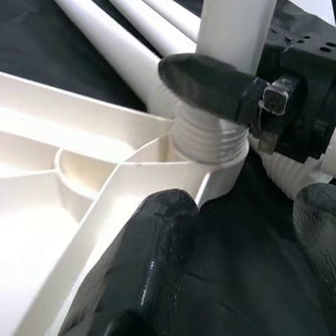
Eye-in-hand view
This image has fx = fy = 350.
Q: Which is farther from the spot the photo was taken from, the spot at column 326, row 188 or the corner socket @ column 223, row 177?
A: The corner socket @ column 223, row 177.
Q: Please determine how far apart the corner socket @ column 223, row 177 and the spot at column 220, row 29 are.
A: About 9.7 centimeters.
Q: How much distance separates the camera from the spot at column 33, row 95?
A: Approximately 26.2 centimeters.
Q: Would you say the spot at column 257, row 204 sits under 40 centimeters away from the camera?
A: Yep.
